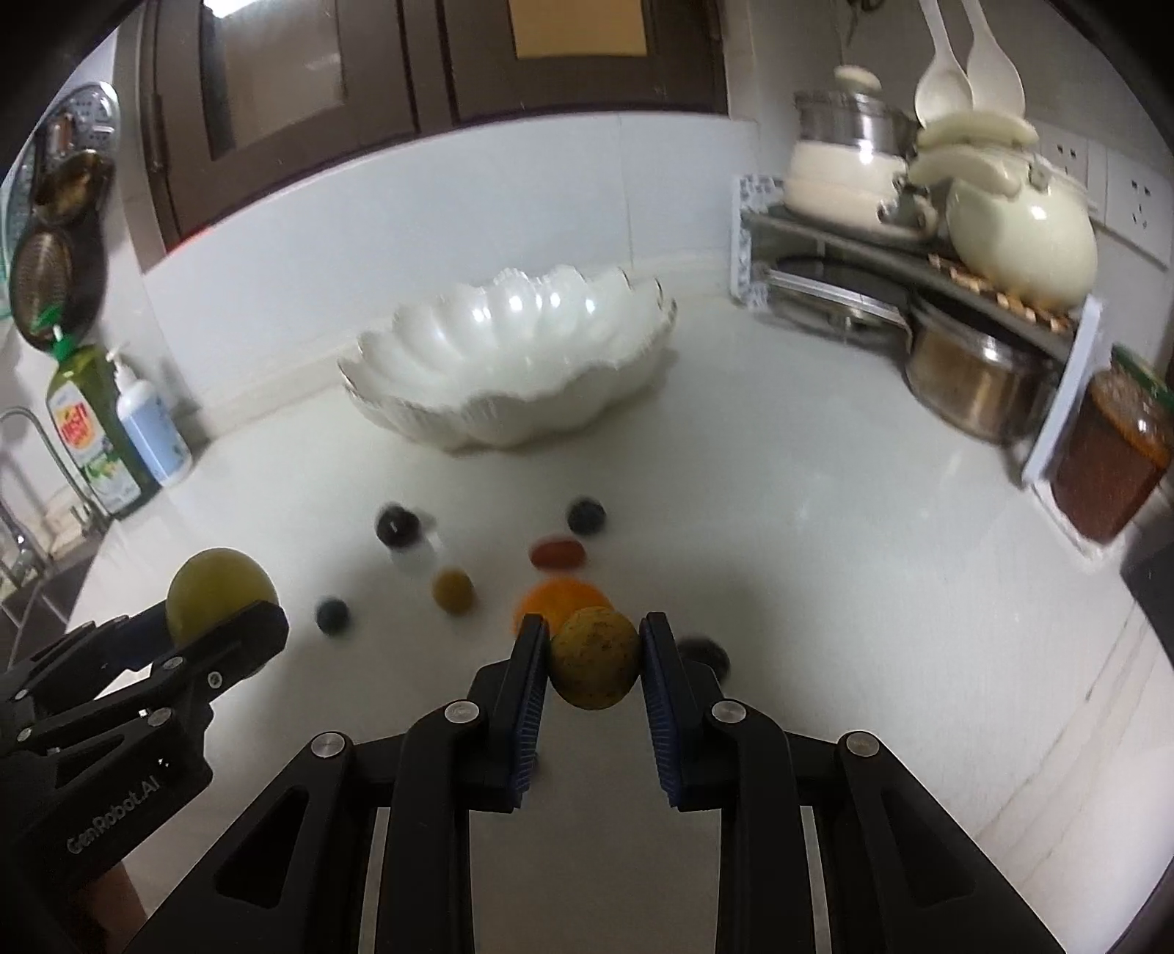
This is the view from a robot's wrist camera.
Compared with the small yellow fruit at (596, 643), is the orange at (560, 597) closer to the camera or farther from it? Farther
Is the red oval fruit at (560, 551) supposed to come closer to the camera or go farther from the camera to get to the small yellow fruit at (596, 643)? Closer
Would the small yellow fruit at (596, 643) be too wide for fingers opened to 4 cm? Nope
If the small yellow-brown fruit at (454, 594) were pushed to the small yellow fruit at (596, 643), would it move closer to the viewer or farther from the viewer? Closer
